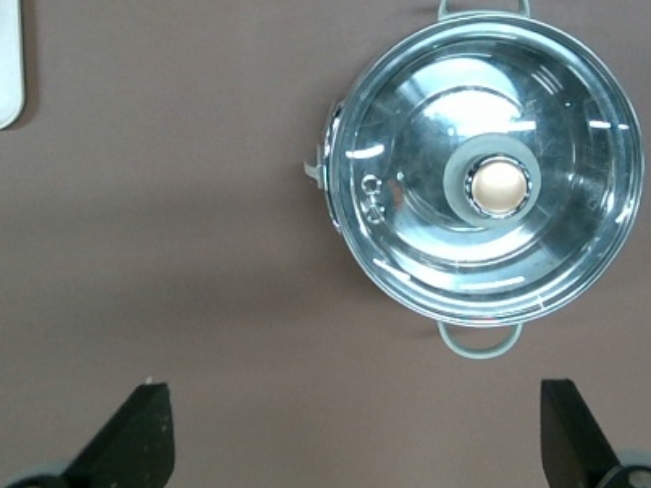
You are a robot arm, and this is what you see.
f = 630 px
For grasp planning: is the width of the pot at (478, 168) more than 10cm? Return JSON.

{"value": true}

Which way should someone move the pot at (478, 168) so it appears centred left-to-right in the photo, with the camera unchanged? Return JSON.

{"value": "left"}

